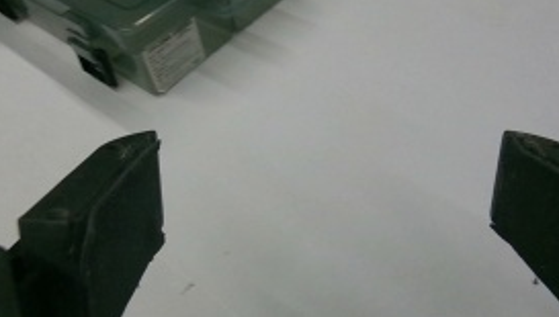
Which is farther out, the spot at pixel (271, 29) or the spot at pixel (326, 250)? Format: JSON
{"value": "spot at pixel (271, 29)"}
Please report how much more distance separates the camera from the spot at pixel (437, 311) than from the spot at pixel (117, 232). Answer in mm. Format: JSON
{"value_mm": 83}
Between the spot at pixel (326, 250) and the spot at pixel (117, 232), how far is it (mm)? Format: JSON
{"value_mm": 113}
